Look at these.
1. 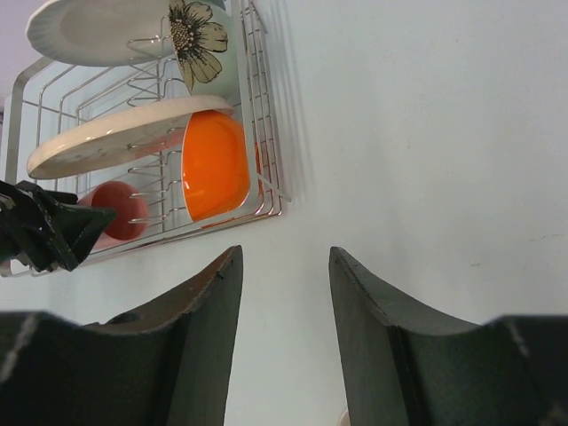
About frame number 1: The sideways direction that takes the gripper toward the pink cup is left.
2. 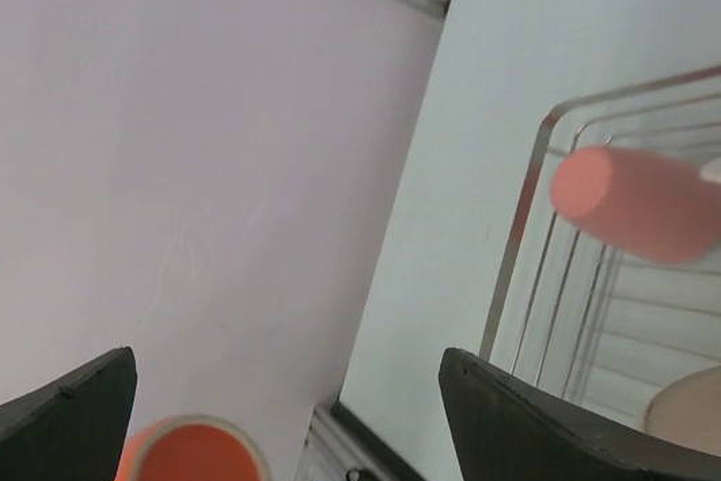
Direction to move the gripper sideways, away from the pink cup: left.
